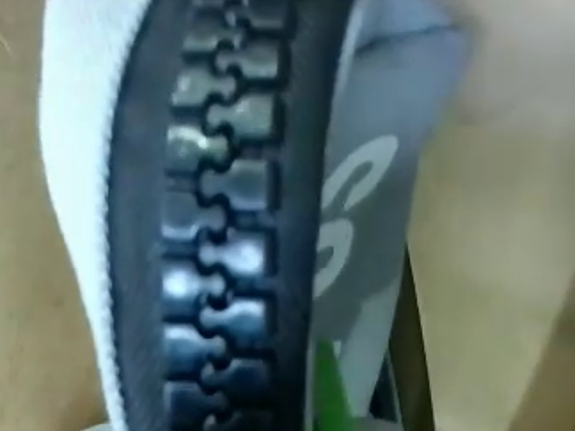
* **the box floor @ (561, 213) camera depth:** 17.7 centimeters
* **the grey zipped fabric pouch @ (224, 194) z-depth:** 7.0 centimeters
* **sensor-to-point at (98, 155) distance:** 7.1 centimeters
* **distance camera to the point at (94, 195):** 7.2 centimeters
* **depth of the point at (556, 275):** 18.4 centimeters
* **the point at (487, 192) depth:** 18.3 centimeters
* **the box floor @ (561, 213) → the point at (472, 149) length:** 3.3 centimeters
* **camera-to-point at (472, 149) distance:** 18.0 centimeters
